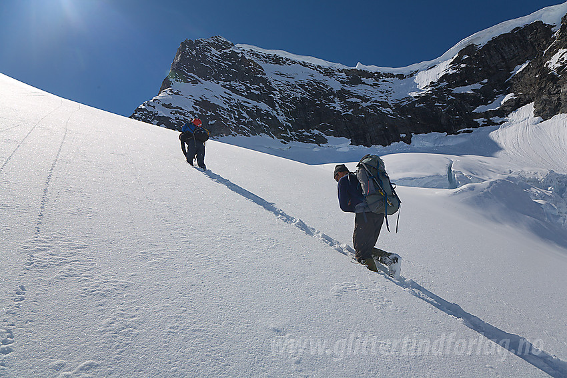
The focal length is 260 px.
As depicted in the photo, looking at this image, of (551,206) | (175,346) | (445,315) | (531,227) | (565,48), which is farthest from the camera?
(565,48)

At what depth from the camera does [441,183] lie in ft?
47.5

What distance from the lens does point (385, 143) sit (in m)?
56.9

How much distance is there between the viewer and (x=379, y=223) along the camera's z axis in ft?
9.50

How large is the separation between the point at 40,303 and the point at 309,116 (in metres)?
66.2

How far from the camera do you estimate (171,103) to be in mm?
54812

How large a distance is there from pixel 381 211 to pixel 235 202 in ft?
7.07

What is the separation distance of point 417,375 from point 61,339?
1725 mm

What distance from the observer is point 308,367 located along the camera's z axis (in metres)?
1.30

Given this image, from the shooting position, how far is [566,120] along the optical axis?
37031 millimetres

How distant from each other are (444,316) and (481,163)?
77.8ft

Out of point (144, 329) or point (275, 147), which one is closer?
point (144, 329)

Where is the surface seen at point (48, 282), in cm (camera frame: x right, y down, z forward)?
(-127, 50, 140)

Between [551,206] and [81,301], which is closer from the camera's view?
[81,301]

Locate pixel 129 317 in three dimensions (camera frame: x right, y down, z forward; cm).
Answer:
(-79, 66, 133)

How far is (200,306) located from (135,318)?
1.11ft

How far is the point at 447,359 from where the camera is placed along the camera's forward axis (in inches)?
61.4

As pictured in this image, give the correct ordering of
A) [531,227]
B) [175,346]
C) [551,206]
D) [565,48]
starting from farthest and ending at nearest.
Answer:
[565,48] > [551,206] > [531,227] > [175,346]

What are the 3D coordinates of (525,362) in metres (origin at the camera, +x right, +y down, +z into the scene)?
(1.56, 1.12, 1.68)

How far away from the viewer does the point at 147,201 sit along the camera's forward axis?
3094 millimetres

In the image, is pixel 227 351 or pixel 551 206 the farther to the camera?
pixel 551 206

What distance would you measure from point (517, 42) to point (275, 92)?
178 ft

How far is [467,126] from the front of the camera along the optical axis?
52031mm
